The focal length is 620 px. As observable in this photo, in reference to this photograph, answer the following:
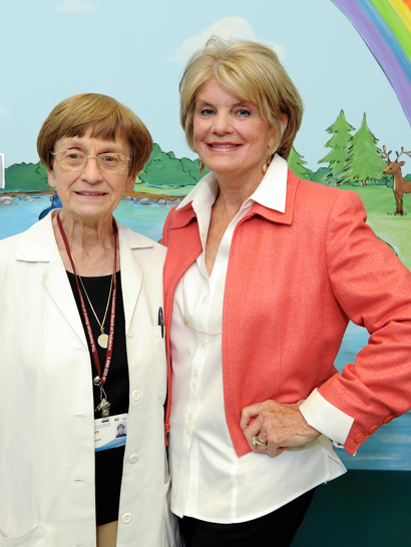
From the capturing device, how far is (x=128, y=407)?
1.55 meters

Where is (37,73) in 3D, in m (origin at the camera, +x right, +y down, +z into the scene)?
(-0.69, -0.82, 2.48)

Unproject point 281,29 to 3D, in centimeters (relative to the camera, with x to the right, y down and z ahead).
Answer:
(31, -101, 253)

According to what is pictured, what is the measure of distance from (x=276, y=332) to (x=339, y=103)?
145 cm

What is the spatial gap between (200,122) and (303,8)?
1.25 meters

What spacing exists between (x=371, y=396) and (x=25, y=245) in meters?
0.92

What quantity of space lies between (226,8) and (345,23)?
1.64ft

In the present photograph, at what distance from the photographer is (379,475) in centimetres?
257

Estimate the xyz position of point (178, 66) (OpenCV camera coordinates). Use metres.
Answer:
(-0.11, -0.86, 2.52)

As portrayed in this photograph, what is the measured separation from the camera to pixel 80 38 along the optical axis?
2460 mm

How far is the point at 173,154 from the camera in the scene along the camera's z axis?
8.55ft

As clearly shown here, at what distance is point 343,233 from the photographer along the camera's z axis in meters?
1.45

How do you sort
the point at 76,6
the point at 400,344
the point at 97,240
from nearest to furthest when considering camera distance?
the point at 400,344
the point at 97,240
the point at 76,6

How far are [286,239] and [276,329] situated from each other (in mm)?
216

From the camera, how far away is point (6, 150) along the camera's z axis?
2534 millimetres

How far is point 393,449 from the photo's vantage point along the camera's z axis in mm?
2732

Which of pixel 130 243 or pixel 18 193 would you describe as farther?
pixel 18 193

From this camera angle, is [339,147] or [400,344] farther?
[339,147]

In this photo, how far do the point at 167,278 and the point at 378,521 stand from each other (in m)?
1.22

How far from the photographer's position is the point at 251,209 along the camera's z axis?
1.56 metres

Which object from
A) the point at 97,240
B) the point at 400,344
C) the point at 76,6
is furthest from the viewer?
the point at 76,6

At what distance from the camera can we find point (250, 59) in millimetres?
1515

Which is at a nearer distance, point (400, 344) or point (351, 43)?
point (400, 344)
